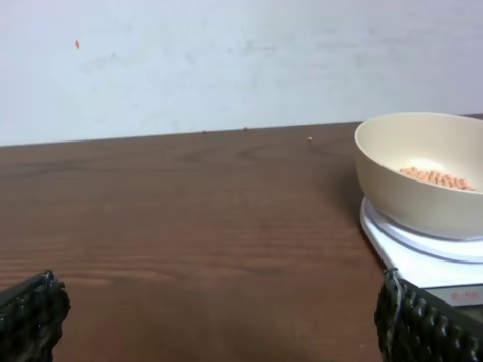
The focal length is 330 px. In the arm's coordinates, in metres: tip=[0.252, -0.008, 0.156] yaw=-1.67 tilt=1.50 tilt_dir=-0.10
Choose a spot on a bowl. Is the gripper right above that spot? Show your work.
Bowl: pixel (468, 214)
Where the gripper would land: below the picture
Gap right in the picture ≈ 0.183 m
Gap up in the picture ≈ 0.139 m
Picture right, in the arm's axes = (cos(yaw), sin(yaw)) = (cos(-1.67), sin(-1.67)) = (-0.099, -0.995)
Picture up, in the arm's axes = (-sin(yaw), cos(yaw)) = (0.995, -0.099)
Move = gap right · picture right + gap up · picture up = 0.183 · (-0.099, -0.995) + 0.139 · (0.995, -0.099) = (0.120, -0.196) m
Target = tip + move = (0.252, -0.008) + (0.120, -0.196) = (0.372, -0.204) m
Length of the move = √(0.120² + (-0.196)²) = 0.230 m
Lined up (within 0.02 m)? 0.230 ≥ 0.02, so no
